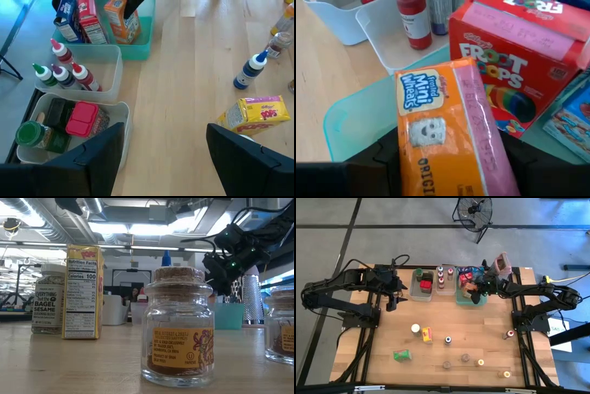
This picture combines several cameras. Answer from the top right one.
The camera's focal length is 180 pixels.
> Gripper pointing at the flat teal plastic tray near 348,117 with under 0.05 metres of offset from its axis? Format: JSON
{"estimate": false}
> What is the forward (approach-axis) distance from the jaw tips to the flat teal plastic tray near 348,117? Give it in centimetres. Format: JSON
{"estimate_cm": 4.4}
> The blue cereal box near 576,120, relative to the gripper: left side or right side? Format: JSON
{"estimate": "right"}
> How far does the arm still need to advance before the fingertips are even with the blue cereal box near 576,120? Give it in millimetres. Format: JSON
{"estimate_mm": 26}
